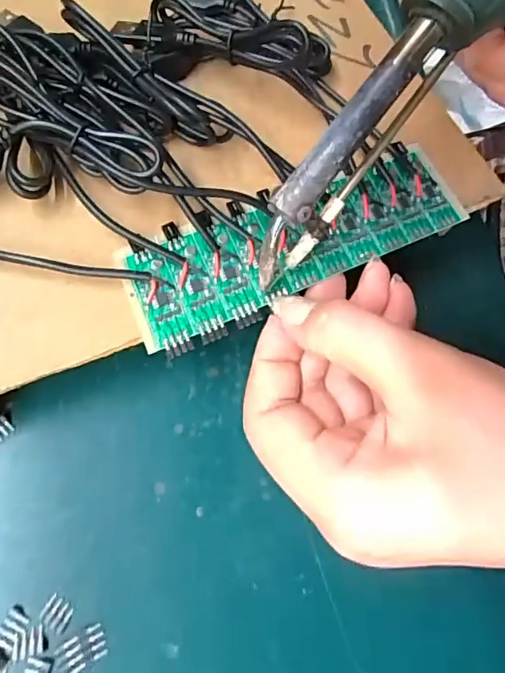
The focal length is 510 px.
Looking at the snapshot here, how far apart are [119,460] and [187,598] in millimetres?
51

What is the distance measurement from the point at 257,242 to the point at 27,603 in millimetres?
144

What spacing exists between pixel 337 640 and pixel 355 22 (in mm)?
265

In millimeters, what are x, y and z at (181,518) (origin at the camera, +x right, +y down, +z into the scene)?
(-26, 61, 211)

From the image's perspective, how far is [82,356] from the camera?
0.18 m

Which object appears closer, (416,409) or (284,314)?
(416,409)

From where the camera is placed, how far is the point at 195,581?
0.21 metres

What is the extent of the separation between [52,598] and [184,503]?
0.05 m

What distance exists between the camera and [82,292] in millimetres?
190

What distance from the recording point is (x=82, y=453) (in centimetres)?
21.0

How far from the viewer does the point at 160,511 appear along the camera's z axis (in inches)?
8.26

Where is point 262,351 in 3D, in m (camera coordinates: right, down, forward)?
(0.004, 0.002, 0.191)

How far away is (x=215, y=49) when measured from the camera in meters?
0.20

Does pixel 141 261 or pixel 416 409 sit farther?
pixel 141 261

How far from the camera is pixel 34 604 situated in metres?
0.20

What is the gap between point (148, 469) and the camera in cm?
21.2

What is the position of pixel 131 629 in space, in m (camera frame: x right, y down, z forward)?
(-0.040, 0.091, 0.201)

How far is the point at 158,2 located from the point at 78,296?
5.20 inches

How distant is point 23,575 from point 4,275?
102mm

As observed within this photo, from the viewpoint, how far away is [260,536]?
0.21m
